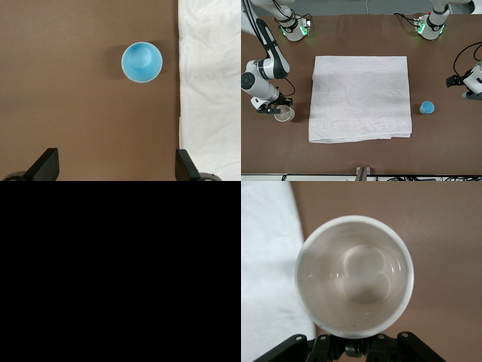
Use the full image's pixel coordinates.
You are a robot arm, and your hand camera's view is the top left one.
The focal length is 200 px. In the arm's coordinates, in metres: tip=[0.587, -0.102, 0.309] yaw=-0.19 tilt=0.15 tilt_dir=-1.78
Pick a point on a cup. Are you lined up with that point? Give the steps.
Cup: at (141, 62)
Spot straight below the gripper: (125, 81)
Error right in the picture ~ 0.036 m
Error up in the picture ~ 0.044 m
Picture right, in the arm's axes = (cos(yaw), sin(yaw)) = (cos(-0.19), sin(-0.19)) = (0.982, -0.189)
Picture up, in the arm's axes = (-sin(yaw), cos(yaw)) = (0.189, 0.982)
Move = error right * picture right + error up * picture up = 0.036 * (0.982, -0.189) + 0.044 * (0.189, 0.982) = (0.044, 0.036) m
New position = tip + move = (0.587, -0.102) + (0.044, 0.036) = (0.631, -0.066) m
Distance to move = sqrt(0.044**2 + 0.036**2) = 0.057 m
Lined up (within 0.02 m)? 0.057 >= 0.02, so no
